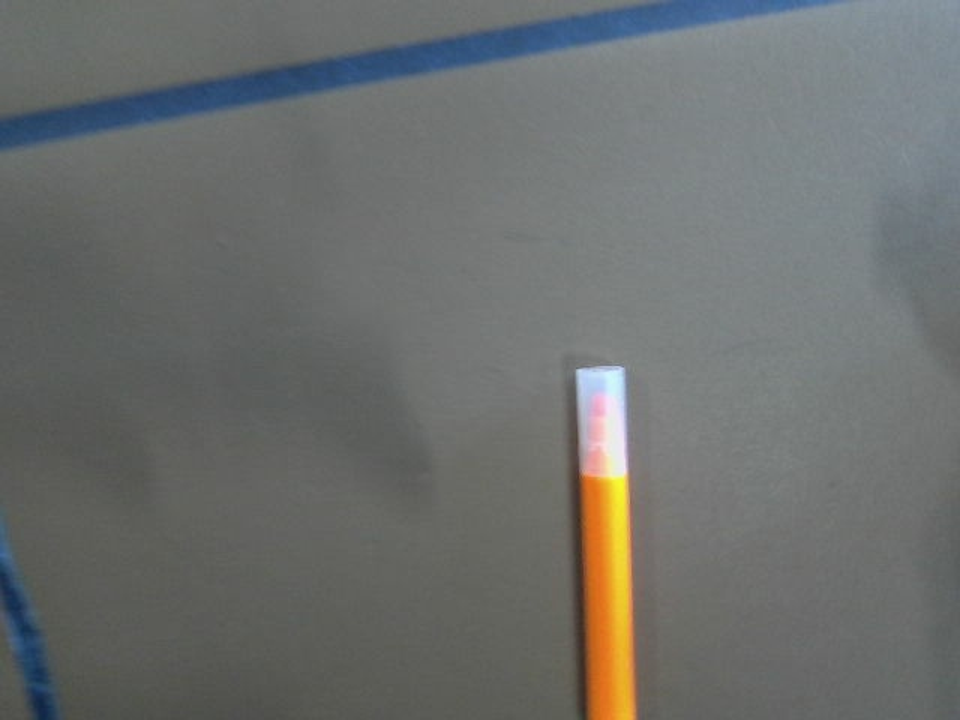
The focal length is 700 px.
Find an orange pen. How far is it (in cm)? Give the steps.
Pixel: (602, 386)
Endpoints: (583, 544), (631, 542)
Span in pixels = √((631 - 583)² + (544 - 542)²) = 48 px
True span ≈ 1.7 cm
Depth = focal length · true span / span in pixels = 700 · 1.7 / 48 = 24.8 cm
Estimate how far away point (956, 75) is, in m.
0.246
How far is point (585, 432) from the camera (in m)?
0.246
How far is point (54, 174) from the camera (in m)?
0.224
